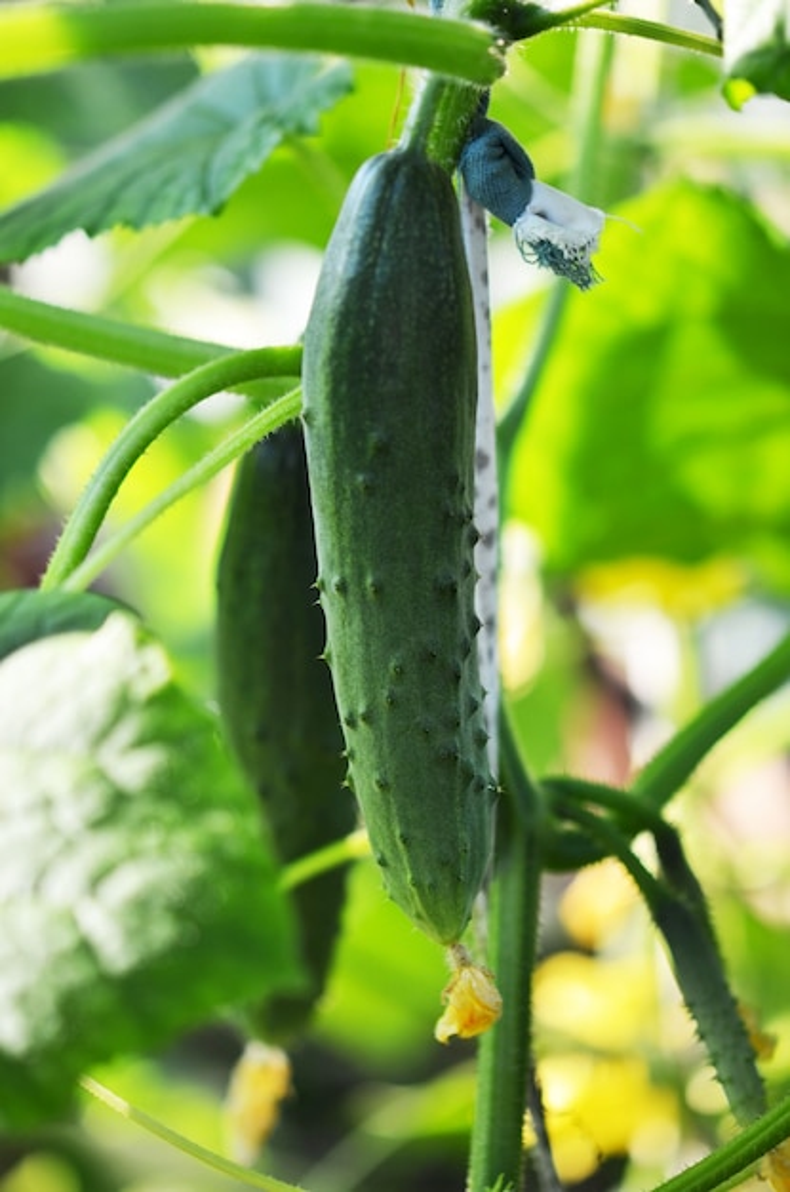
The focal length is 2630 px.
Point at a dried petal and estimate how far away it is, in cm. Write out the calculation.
Location: (256, 1099)
Edge pixels: (240, 1162), (267, 1046)
Apparent size = √((267 − 240)² + (1162 − 1046)²) = 119 px
Real size ≈ 2.7 cm
Distance from the camera = focal length × real size / apparent size = 2630 × 2.7 / 119 = 59.7 cm
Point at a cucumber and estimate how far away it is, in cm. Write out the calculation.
Location: (400, 532)
Edge pixels: (383, 155), (434, 937)
Apparent size = √((434 − 383)² + (937 − 155)²) = 784 px
Real size ≈ 12.7 cm
Distance from the camera = focal length × real size / apparent size = 2630 × 12.7 / 784 = 42.6 cm
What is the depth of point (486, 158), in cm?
43.2
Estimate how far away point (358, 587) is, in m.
0.426
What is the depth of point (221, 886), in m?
0.361
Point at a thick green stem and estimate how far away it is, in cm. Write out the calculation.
Location: (511, 985)
Edge pixels: (492, 1187), (503, 718)
Apparent size = √((503 − 492)² + (1187 − 718)²) = 469 px
Real size ≈ 8.7 cm
Distance from the camera = focal length × real size / apparent size = 2630 × 8.7 / 469 = 48.8 cm
